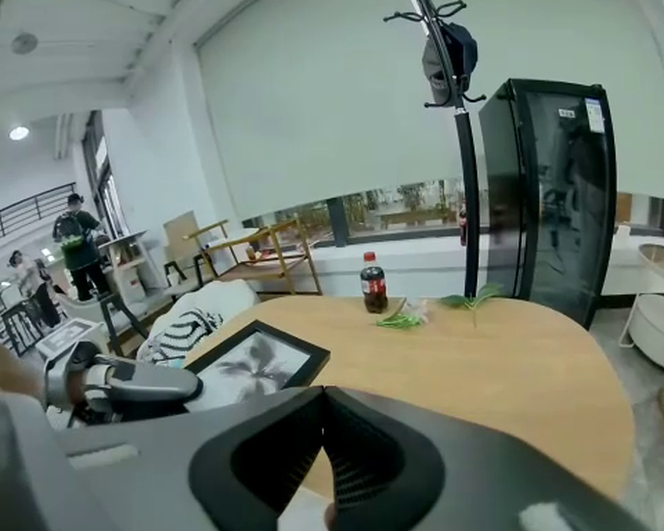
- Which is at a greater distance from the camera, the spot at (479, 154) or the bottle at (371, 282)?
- The spot at (479, 154).
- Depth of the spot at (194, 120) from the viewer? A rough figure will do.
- 1.34m.
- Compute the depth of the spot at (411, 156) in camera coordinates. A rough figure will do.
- 1.06m.
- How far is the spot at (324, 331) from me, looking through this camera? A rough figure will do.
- 0.50m.
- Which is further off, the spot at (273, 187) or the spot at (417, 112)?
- The spot at (273, 187).
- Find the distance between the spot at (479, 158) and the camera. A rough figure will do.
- 0.91m.
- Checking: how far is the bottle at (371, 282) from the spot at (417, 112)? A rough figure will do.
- 1.05m.
